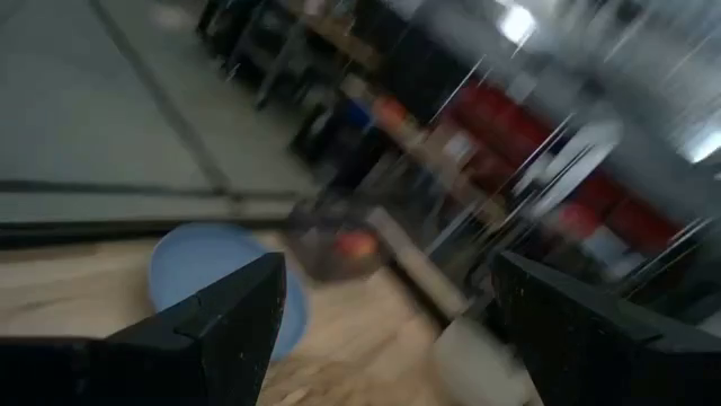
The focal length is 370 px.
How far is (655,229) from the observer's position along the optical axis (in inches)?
128.17

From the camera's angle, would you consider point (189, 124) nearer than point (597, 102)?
Yes

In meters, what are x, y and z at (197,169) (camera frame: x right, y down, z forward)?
(-1.022, -0.228, 2.249)

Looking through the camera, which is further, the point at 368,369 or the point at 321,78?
the point at 321,78

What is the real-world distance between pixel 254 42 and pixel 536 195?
3125mm

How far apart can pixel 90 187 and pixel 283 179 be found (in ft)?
4.499

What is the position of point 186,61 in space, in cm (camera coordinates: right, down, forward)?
(-167.0, -137.3, 342.7)

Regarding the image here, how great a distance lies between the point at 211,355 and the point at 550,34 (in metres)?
4.001

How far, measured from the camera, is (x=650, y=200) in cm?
323.8

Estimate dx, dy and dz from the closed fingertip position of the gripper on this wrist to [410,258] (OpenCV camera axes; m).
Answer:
(0.101, 0.102, 0.738)

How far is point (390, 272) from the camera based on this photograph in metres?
0.754

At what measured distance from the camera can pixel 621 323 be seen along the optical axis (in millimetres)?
64

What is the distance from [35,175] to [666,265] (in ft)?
14.851

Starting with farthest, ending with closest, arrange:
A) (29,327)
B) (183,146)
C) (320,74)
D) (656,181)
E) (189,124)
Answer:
(320,74), (656,181), (189,124), (183,146), (29,327)

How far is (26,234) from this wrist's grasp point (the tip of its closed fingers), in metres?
0.403

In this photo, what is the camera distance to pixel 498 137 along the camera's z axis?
3.623 m

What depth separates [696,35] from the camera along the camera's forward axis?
2.882 meters

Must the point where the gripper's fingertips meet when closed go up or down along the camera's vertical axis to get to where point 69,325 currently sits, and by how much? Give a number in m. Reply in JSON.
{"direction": "down", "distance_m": 0.084}

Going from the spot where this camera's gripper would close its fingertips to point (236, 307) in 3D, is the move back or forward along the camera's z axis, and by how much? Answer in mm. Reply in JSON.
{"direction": "back", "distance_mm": 39}

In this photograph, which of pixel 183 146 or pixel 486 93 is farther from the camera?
pixel 486 93

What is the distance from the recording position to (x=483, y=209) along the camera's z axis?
290.5cm

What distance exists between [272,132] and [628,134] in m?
3.224

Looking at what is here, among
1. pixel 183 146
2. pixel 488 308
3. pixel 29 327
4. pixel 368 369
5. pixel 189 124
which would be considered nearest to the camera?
pixel 29 327

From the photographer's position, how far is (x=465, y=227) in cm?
313.4

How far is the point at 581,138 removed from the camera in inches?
94.68

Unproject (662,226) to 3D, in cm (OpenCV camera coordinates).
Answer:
(269.3, 17.5, 323.2)

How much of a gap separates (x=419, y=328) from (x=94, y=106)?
233.1cm
